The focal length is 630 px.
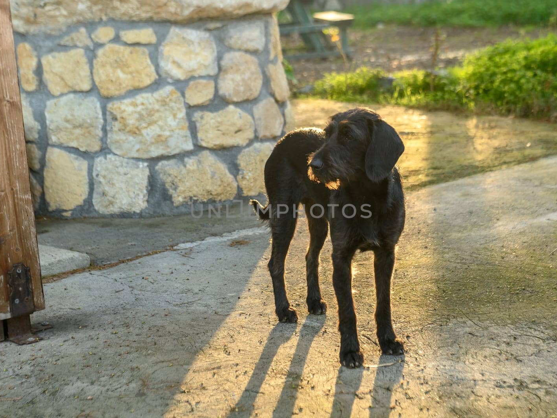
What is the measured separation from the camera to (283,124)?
19.3ft

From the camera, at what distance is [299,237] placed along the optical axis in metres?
4.86

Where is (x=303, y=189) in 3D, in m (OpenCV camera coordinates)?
(0.14, -0.11, 3.61)

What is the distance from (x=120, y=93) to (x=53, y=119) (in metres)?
0.61

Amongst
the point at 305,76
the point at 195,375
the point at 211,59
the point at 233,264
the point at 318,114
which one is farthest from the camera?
the point at 305,76

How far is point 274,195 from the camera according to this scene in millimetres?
3649

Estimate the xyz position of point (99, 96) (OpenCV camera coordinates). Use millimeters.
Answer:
(-1489, -934, 5210)

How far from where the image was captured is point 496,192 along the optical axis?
5308 mm

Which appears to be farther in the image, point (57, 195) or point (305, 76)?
point (305, 76)

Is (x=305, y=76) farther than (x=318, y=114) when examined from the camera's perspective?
Yes

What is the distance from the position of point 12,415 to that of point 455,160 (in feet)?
16.2

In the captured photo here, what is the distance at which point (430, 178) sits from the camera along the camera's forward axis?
19.4 feet

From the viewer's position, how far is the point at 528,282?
3774mm

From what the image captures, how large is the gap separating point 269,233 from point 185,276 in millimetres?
921

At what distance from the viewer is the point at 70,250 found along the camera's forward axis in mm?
4593

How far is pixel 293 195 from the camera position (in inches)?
143

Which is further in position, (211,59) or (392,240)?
(211,59)

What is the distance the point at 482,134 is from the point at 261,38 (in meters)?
3.17

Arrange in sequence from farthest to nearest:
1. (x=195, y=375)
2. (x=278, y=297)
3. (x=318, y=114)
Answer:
(x=318, y=114), (x=278, y=297), (x=195, y=375)

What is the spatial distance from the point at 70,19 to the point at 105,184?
53.4 inches

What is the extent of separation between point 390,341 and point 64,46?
3.63 m

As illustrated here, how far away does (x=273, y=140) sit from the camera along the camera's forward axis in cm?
574

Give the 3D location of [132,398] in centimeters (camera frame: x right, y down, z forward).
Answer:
(-65, 85, 280)
